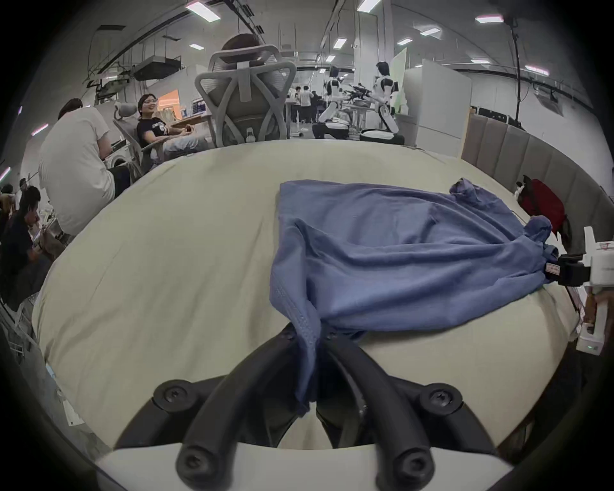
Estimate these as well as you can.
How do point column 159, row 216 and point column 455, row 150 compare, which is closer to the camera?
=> Point column 159, row 216
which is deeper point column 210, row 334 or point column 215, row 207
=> Point column 215, row 207
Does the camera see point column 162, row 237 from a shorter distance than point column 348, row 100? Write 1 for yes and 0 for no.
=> 1
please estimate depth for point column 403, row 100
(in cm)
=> Approximately 231 centimetres
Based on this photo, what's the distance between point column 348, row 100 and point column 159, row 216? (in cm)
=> Approximately 365 centimetres
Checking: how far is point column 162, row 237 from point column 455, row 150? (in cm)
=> Approximately 387 centimetres
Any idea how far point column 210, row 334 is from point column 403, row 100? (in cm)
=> Approximately 394 centimetres
